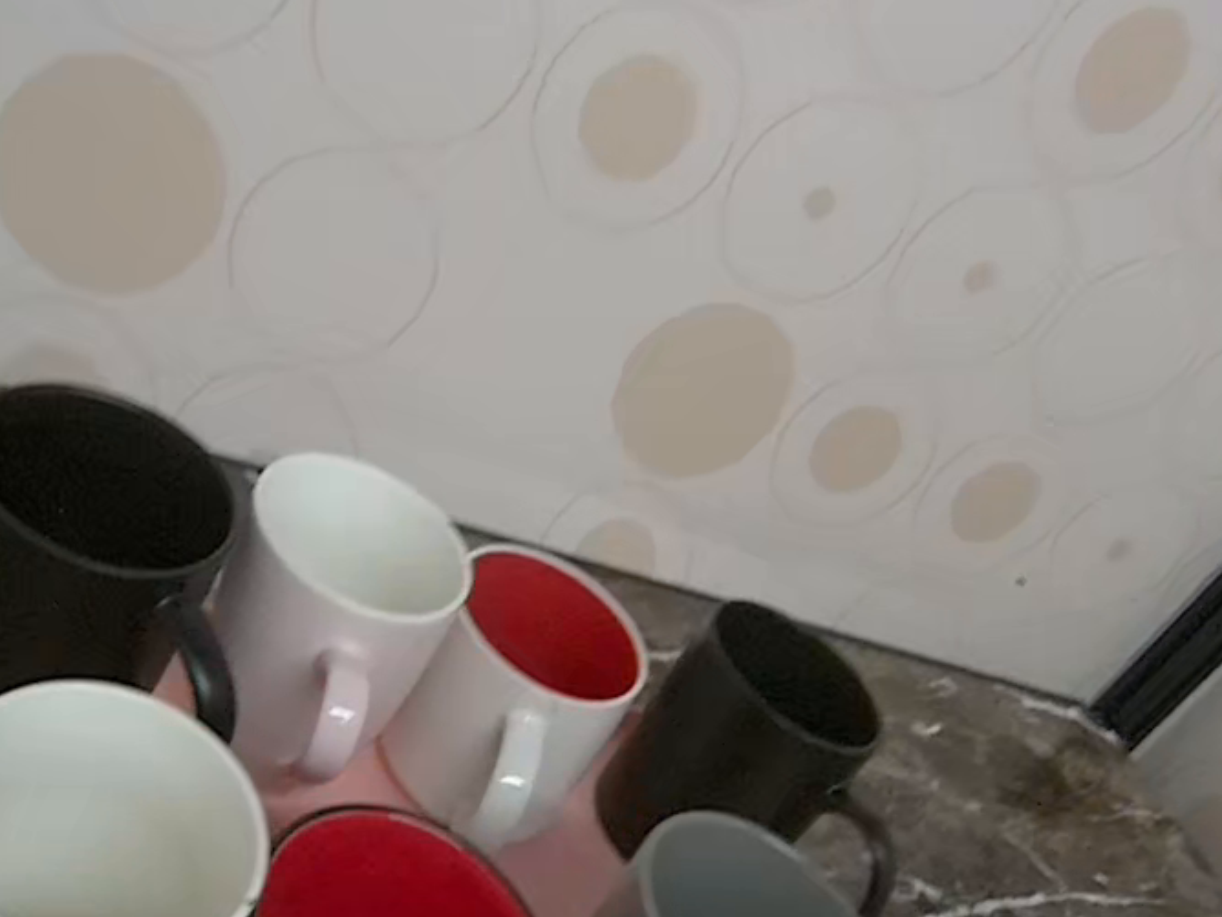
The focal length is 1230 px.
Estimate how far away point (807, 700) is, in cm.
53.0
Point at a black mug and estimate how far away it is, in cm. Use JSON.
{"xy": [99, 507], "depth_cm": 42.1}
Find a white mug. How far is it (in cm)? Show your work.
Location: (343, 537)
Edges: (277, 769), (385, 473)
Size in the image = sqrt((385 - 277)^2 + (769 - 473)^2) = 315 px
Real size: about 10.8 cm
Depth = focal length * real size / size in the image = 1230 * 10.8 / 315 = 42.2 cm
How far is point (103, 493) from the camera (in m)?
0.420
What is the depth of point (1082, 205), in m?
0.651
